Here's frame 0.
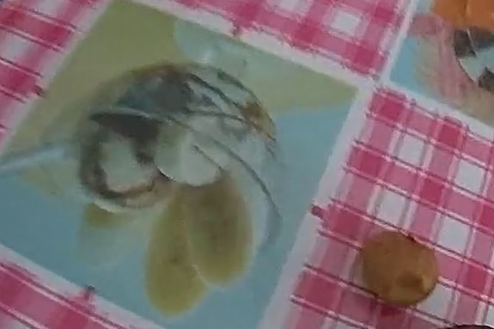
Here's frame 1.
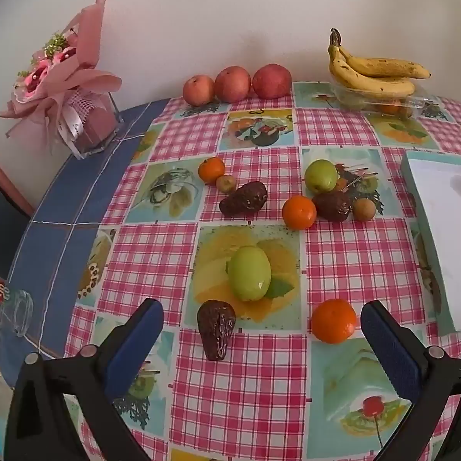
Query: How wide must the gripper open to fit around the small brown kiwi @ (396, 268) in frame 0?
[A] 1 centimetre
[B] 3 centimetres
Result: B
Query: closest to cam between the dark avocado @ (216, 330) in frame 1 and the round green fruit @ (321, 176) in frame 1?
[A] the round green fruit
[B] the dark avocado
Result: B
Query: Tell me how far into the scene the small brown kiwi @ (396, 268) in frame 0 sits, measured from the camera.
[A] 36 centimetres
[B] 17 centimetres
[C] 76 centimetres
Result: B
